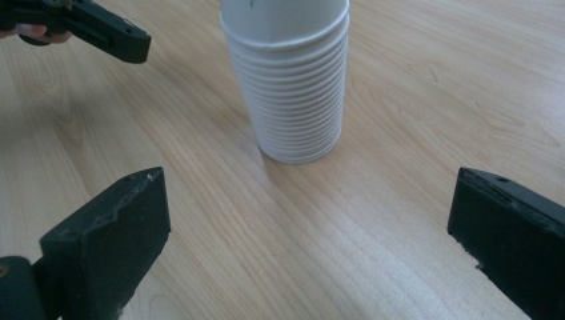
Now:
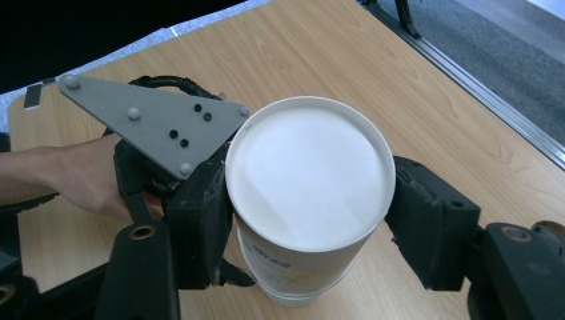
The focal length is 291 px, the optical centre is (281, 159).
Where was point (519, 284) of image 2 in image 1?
on the gripper
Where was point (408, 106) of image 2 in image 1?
out of view
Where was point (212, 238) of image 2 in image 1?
on the gripper
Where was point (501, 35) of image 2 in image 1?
out of view
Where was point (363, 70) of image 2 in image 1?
out of view
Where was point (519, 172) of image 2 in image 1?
out of view
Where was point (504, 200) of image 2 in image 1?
[528, 22]
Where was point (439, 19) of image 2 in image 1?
out of view
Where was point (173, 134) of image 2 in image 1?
out of view
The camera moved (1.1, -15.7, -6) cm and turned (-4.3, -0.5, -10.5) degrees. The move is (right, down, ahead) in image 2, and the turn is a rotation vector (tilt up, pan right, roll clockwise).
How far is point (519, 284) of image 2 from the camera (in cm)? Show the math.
Same point in image 1: it moves with the camera, so can't triangulate
Depth by eye ≈ 5.0 cm
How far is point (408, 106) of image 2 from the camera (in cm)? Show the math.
Same point in image 1: out of view, so can't triangulate
Depth by eye ≈ 40.8 cm
